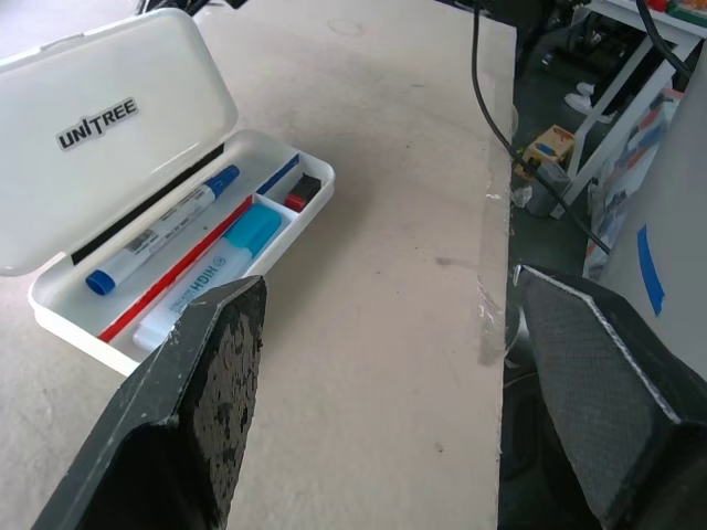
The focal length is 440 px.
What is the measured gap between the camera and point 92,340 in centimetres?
19.9

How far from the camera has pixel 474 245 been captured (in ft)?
1.07

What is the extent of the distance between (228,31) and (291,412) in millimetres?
409

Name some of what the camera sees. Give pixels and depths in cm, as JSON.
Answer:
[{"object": "light blue marker", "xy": [215, 266], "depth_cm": 25.2}, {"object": "blue cap", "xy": [223, 180], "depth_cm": 29.8}, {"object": "thin red marker", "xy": [167, 282], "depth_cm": 23.5}]

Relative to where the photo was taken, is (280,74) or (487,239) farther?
(280,74)

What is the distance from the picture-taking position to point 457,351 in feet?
0.86

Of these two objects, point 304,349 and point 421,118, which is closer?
point 304,349

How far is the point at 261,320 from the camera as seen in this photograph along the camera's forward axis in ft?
0.33

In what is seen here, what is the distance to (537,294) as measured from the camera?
95 mm

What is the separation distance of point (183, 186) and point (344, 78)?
232 millimetres

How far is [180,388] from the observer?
61 millimetres

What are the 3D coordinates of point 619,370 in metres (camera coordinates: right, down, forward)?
(0.040, 0.016, 0.066)

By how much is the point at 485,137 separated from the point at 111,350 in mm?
369

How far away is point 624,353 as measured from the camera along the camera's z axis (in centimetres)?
6.5

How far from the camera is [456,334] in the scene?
26.9 centimetres

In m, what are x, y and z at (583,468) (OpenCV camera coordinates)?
(0.040, 0.036, 0.075)

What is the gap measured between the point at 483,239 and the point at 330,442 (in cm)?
19.6

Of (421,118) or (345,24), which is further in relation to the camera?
(345,24)
